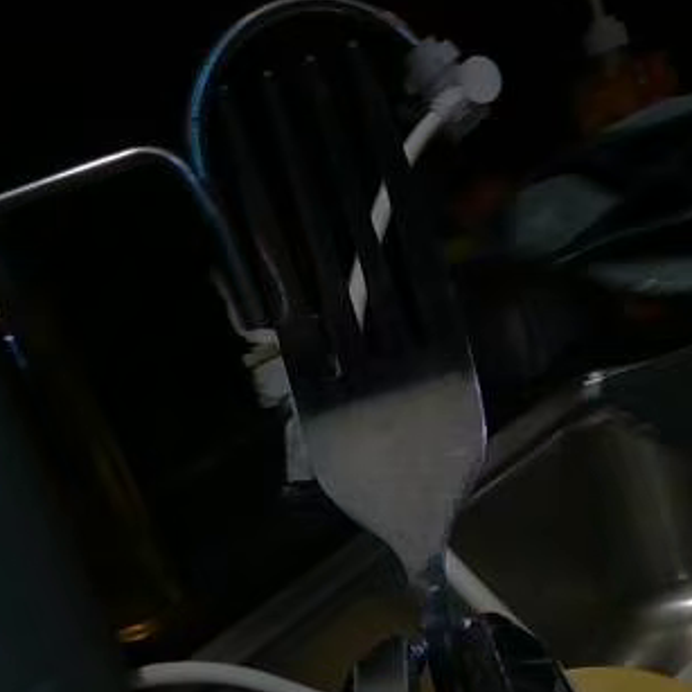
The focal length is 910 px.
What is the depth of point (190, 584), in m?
0.522
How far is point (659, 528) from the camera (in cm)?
64.9
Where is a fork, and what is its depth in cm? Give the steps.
Pixel: (384, 384)
Edges: (286, 369), (460, 320)
Size in pixels = sqrt((460 - 286)^2 + (369 - 320)^2) = 181 px
True size ≈ 2.6 cm
Depth = focal length * true size / size in pixels = 910 * 2.6 / 181 = 13.1 cm
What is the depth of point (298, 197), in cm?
13.3
